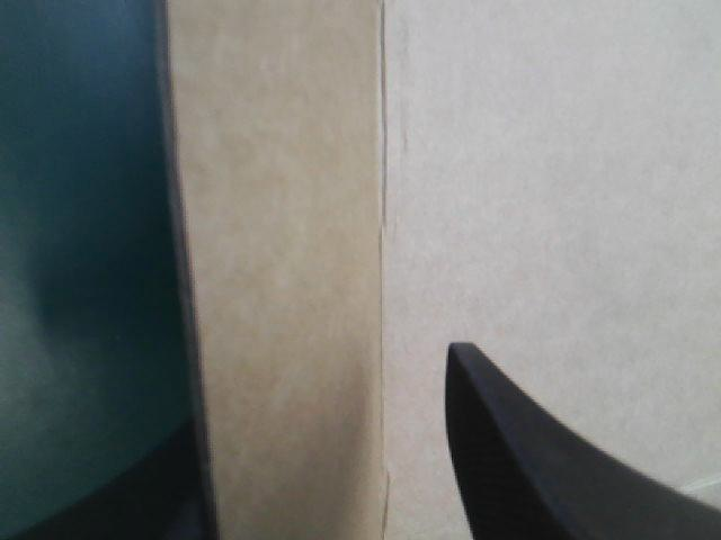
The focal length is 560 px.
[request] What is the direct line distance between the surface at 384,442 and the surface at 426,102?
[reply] I'd say 10.9 centimetres.
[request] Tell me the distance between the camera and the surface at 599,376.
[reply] Roughly 20.8 centimetres from the viewpoint.
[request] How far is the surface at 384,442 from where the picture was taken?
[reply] Roughly 18.2 centimetres.
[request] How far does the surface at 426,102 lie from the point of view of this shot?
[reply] I'd estimate 16.5 centimetres.
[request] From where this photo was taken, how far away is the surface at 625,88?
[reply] About 18.9 centimetres from the camera.
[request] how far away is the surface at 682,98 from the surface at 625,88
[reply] About 2.6 centimetres apart.
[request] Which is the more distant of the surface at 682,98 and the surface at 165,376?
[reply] The surface at 682,98 lies farther out.
